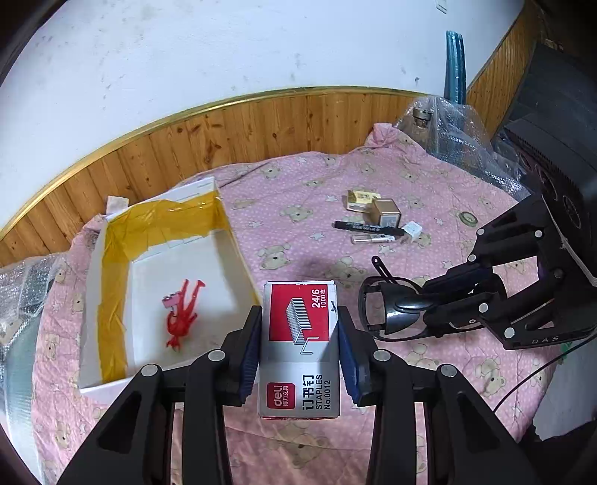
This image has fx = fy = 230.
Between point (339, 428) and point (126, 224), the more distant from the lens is point (126, 224).
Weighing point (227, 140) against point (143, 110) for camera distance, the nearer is point (143, 110).
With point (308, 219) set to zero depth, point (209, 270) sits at -3.4 in.
